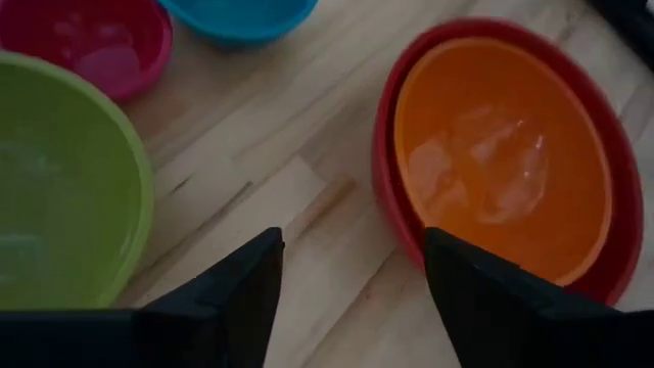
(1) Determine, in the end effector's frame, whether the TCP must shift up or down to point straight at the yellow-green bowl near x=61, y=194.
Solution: Down.
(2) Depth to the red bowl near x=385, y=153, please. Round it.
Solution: Roughly 25 centimetres.
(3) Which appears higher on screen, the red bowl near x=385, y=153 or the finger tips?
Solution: The red bowl near x=385, y=153.
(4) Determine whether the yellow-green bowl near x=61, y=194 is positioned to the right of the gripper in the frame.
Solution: no
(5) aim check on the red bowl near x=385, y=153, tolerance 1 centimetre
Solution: no
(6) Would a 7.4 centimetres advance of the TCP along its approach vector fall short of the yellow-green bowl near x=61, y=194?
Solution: yes
